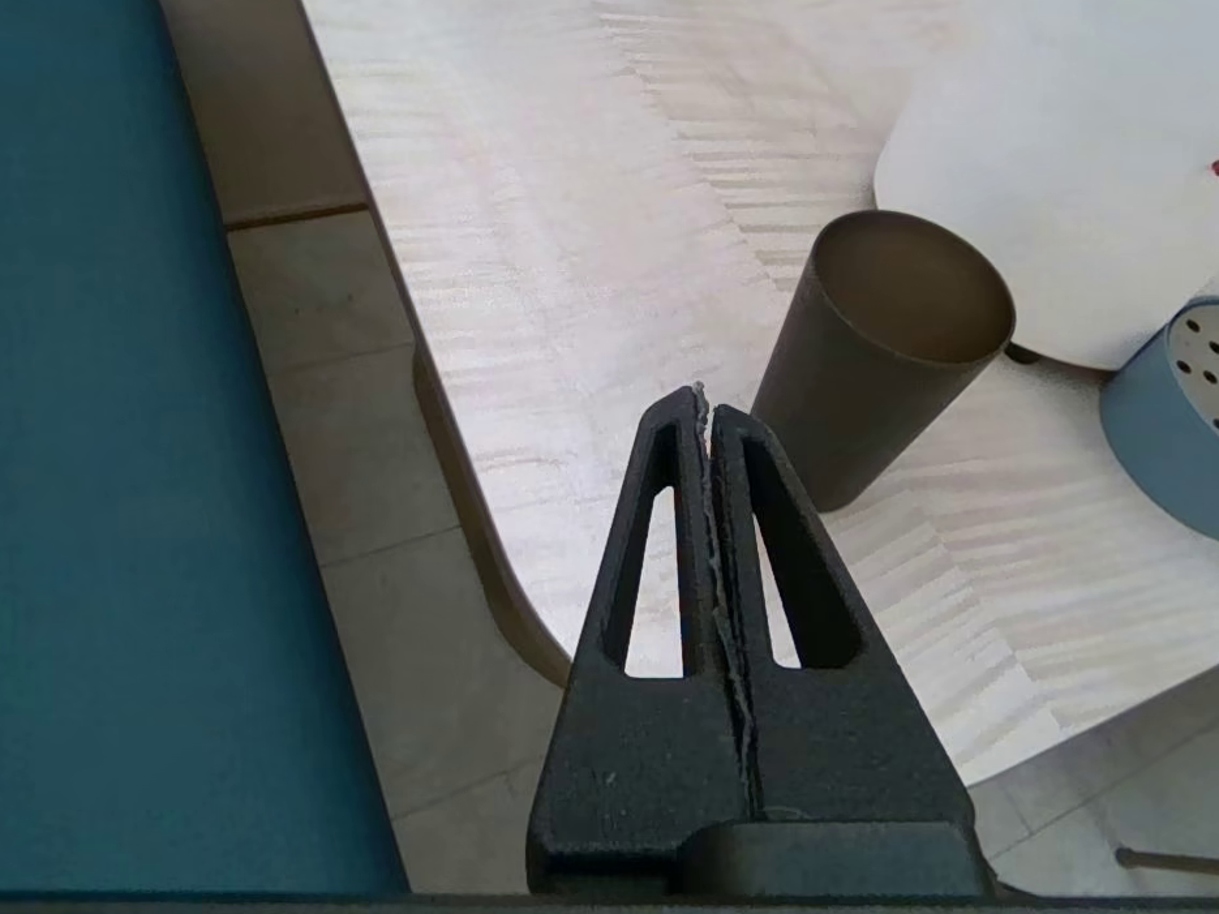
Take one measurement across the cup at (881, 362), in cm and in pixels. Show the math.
Physical size ≈ 6.9 cm
Edge pixels: (800, 283), (935, 416)
Apparent size = √((935 − 800)² + (416 − 283)²) = 190 px
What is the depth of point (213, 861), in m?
0.535
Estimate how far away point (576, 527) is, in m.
0.360
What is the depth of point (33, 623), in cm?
59.5
